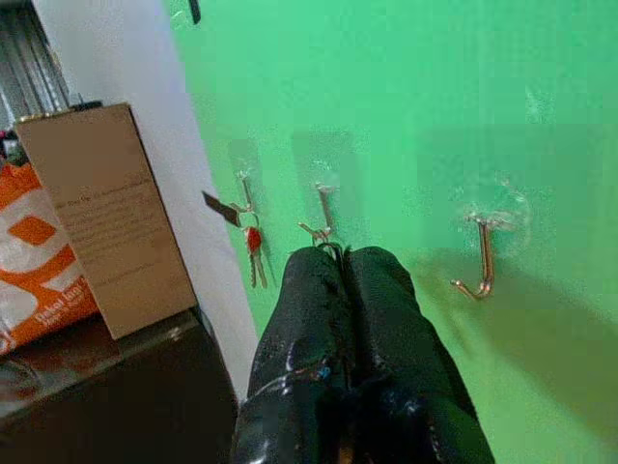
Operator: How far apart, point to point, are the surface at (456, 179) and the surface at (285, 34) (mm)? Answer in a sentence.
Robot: A straight line from the surface at (456, 179) to the surface at (285, 34) would be 112 millimetres long.
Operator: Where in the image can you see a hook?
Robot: (324, 204)
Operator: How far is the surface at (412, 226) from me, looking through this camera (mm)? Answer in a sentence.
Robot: The estimated depth of the surface at (412, 226) from the camera is 149 millimetres.
